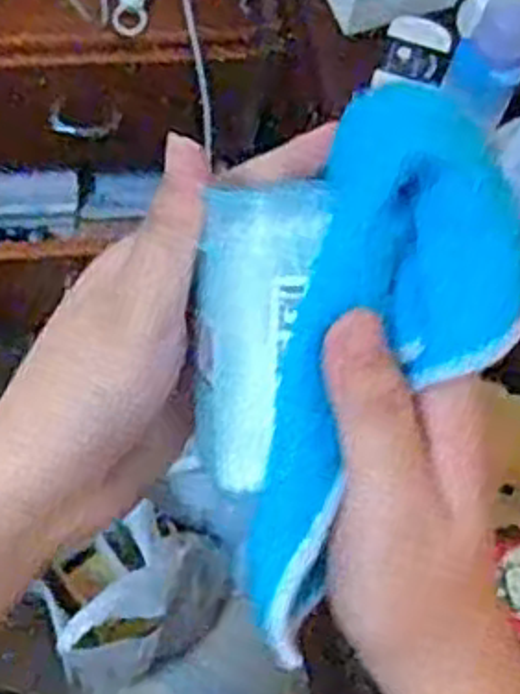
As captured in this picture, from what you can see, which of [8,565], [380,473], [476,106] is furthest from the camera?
[476,106]

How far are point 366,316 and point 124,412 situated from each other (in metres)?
0.08

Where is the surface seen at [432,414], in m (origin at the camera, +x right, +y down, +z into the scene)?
(0.044, 0.018, 0.282)

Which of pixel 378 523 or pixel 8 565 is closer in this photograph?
pixel 378 523

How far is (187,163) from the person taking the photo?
0.983ft

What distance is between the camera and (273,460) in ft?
0.90

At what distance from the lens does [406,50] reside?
821 millimetres

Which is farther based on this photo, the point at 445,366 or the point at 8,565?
the point at 8,565

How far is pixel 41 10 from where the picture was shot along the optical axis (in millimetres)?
1147

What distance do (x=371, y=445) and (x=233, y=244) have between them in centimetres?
6.4

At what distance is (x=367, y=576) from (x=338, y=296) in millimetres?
73

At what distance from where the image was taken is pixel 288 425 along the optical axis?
10.71 inches

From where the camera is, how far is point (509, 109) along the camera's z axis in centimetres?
73.1

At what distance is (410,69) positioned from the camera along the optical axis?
2.693 ft

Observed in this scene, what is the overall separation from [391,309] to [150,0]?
966 mm

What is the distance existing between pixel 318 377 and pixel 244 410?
0.03 meters

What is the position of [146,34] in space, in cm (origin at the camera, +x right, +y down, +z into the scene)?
(-12.3, -33.3, 116.9)

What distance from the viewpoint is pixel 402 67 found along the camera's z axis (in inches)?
32.42

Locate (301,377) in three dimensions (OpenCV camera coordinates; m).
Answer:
(0.010, 0.008, 0.270)

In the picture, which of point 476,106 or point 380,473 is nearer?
point 380,473

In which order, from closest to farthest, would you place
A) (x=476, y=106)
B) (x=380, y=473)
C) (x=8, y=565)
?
(x=380, y=473)
(x=8, y=565)
(x=476, y=106)

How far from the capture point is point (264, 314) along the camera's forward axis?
0.913ft
